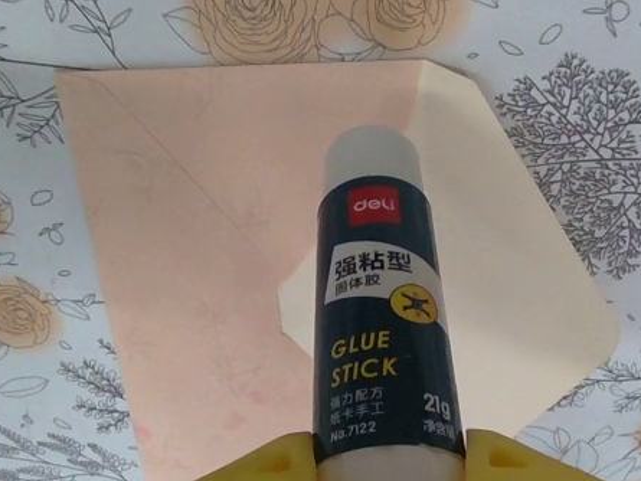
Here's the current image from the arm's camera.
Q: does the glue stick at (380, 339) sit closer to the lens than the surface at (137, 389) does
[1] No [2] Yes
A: [2]
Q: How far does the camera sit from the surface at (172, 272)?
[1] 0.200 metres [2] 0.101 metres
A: [1]
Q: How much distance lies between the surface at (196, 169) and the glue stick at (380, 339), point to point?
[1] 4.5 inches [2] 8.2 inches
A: [1]
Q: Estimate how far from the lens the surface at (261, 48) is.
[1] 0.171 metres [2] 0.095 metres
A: [1]
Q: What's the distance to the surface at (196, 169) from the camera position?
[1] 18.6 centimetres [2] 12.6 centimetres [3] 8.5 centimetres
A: [1]
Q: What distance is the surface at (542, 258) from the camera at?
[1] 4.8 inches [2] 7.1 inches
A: [2]
